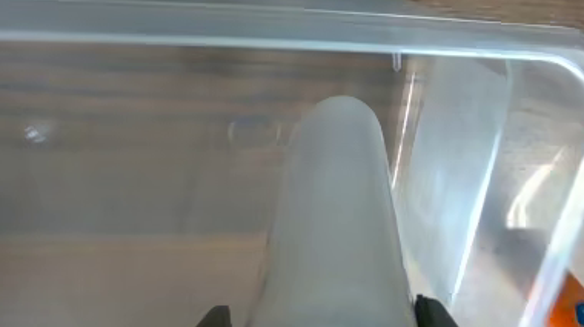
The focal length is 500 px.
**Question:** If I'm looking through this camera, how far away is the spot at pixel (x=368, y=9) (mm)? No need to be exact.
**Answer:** 176

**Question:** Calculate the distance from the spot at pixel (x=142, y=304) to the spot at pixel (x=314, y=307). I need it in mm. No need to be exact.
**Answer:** 196

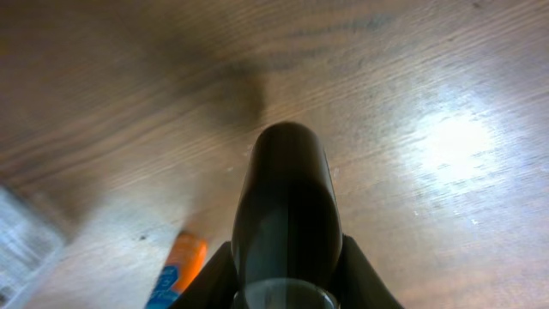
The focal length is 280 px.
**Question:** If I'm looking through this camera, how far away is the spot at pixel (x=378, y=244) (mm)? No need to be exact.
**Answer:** 221

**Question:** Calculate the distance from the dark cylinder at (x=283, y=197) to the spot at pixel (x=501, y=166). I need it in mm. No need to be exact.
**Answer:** 181

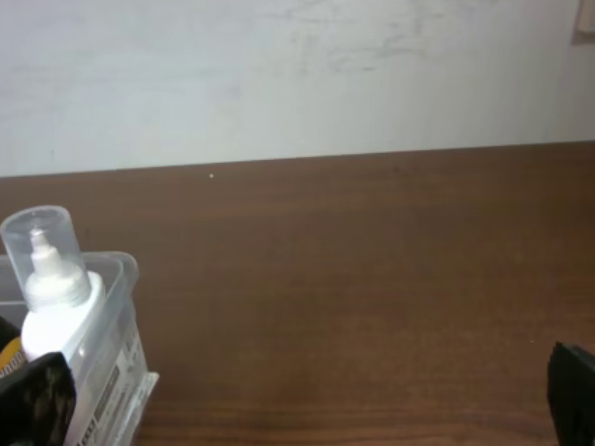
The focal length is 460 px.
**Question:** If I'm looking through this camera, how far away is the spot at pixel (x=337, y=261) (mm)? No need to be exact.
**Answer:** 415

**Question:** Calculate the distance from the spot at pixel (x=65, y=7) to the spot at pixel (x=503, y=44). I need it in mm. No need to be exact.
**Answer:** 530

